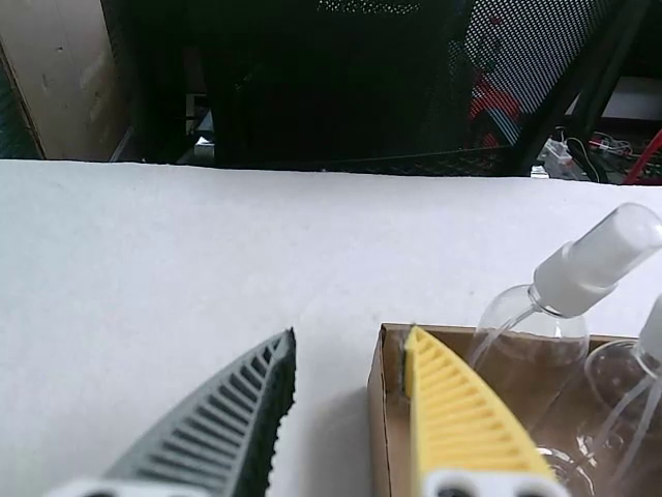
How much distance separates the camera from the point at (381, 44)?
0.512 metres
